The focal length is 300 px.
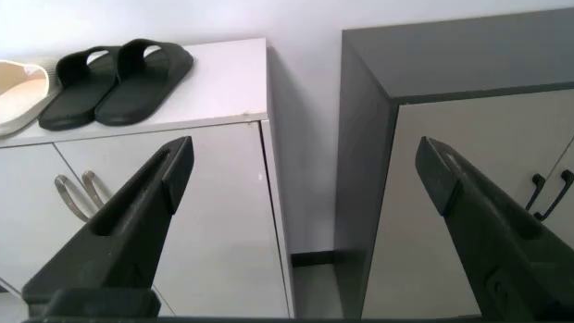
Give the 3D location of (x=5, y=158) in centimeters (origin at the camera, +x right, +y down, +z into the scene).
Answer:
(-41.7, -0.4, 44.2)

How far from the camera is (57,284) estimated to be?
62mm

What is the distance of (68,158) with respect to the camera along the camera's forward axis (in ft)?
1.479

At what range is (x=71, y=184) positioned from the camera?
48.9 cm

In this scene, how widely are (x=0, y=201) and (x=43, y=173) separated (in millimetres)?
123

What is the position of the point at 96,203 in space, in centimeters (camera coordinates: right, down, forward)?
(-32.6, 7.1, 51.4)

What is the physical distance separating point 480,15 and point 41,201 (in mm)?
984

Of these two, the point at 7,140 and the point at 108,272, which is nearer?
the point at 108,272

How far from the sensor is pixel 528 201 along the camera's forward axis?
57.7 cm

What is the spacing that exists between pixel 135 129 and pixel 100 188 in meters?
0.153

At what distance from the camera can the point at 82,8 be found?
1.960ft

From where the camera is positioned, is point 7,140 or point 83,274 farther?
point 7,140

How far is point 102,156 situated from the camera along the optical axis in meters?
0.453

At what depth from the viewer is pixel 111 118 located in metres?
0.411

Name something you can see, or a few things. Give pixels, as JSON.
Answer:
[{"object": "black slippers", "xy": [117, 80]}, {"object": "cabinet", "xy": [222, 97]}]

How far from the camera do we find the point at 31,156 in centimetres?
44.3

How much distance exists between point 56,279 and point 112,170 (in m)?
0.469
